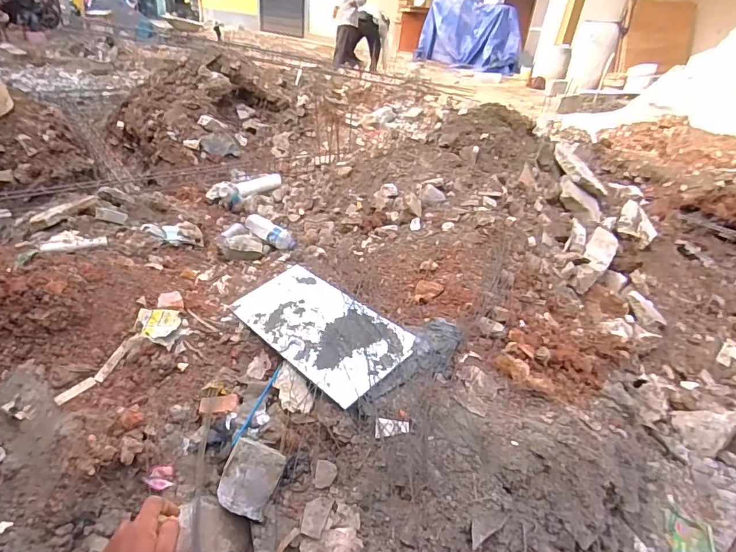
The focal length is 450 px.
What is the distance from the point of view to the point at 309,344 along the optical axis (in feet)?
3.562

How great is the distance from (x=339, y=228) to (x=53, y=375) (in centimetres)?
103.1

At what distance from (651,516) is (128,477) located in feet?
4.172

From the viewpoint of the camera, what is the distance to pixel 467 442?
2.821 feet

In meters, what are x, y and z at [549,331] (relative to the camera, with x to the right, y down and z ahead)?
(0.481, 0.152, 1.259)

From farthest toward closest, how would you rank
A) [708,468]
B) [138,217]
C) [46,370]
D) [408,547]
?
[138,217] → [708,468] → [46,370] → [408,547]

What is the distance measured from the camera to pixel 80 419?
916 millimetres

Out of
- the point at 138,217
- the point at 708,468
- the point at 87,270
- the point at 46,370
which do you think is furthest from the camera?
the point at 138,217

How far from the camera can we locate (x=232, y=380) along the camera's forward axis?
3.511 feet

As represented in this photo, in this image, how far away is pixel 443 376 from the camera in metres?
0.992

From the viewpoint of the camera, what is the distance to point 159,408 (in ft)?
3.223

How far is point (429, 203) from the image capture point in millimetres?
1695

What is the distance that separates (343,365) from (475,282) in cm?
49.7

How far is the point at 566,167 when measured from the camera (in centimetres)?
216.6

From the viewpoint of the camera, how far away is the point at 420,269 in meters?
1.334

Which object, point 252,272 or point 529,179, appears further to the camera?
point 529,179

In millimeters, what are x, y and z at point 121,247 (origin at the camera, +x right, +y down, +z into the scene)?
(-860, -100, 1505)

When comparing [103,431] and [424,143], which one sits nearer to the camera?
[103,431]

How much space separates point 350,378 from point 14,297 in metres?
0.870

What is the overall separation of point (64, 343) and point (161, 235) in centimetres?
66.2

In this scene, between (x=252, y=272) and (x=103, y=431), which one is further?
(x=252, y=272)

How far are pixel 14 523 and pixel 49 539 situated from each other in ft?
0.304

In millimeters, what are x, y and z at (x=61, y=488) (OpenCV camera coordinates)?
(-599, 415, 817)
